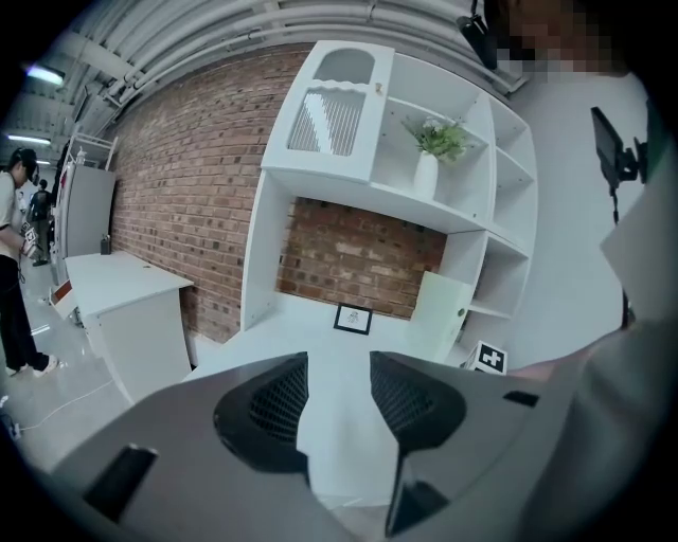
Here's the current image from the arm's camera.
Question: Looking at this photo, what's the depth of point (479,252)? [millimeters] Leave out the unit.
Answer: 423

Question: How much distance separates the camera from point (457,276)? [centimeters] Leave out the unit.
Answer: 52

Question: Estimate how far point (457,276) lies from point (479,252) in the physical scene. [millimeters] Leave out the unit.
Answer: 128

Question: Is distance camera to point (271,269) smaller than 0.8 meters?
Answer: Yes

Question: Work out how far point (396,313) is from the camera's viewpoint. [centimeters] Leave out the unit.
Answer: 79

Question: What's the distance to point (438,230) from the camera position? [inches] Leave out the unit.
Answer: 25

